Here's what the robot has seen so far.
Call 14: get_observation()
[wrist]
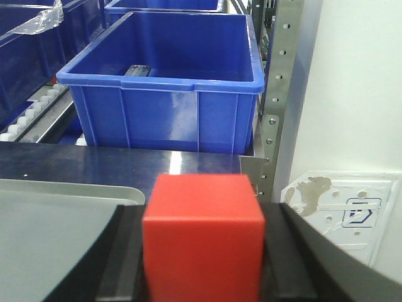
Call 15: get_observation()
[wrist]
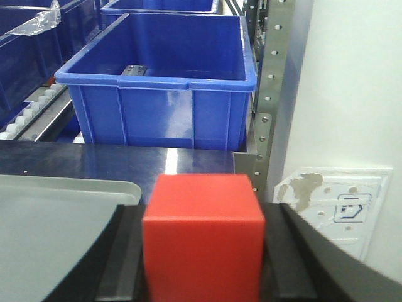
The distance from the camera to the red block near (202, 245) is 0.082 meters.
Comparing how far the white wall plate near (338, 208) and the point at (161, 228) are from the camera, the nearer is the point at (161, 228).
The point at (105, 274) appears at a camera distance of 0.077 meters.
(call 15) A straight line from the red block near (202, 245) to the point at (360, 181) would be 0.889 meters long.
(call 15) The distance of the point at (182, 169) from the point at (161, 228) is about 0.459 meters.
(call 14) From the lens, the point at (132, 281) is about 0.075 meters away.
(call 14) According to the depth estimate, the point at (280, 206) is 0.103 meters from the camera.
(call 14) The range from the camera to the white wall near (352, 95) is 0.729 meters.
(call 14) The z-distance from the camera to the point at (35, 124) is 0.659 meters.
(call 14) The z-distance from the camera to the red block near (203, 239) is 0.081 meters.
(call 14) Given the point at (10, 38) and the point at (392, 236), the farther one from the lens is the point at (392, 236).
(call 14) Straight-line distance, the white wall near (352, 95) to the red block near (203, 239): 0.749 meters.
